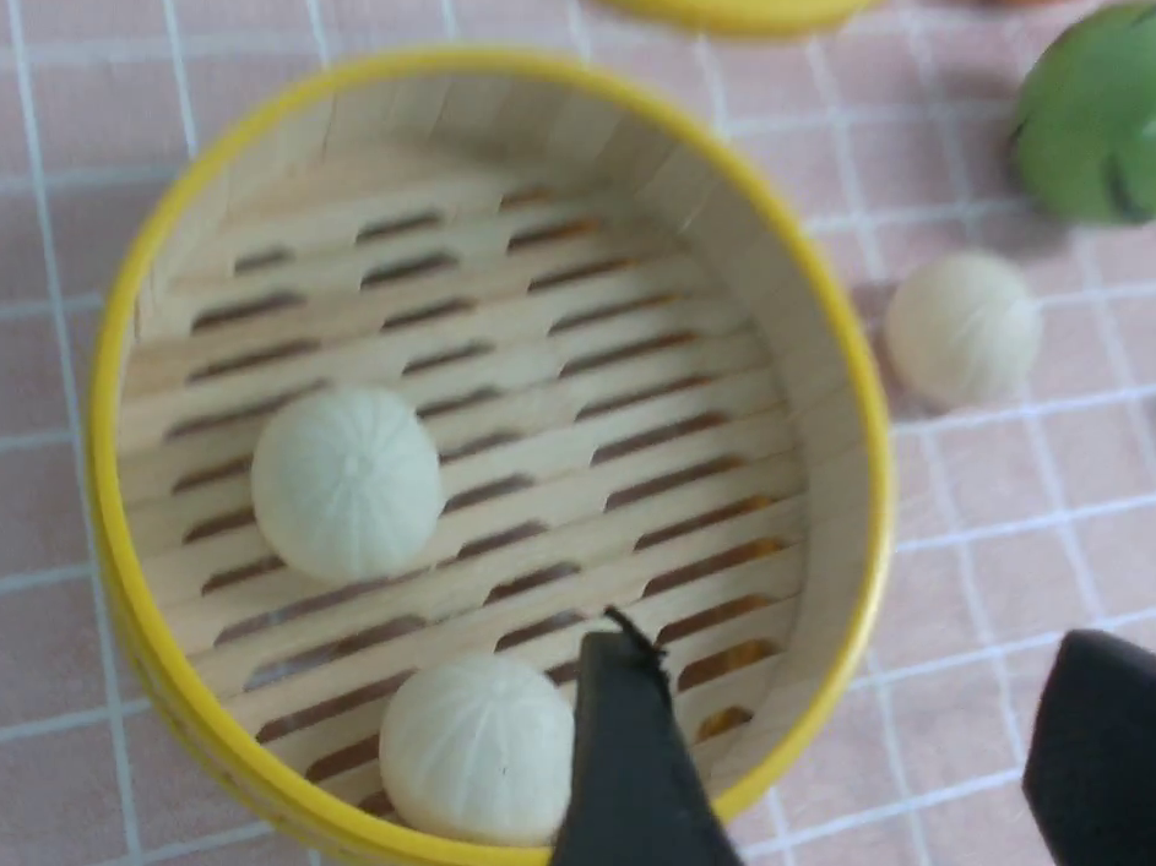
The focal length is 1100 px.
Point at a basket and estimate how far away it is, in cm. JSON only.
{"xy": [462, 233], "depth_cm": 34.8}
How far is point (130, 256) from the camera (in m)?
0.281
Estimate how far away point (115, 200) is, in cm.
35.3
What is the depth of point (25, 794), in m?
0.304
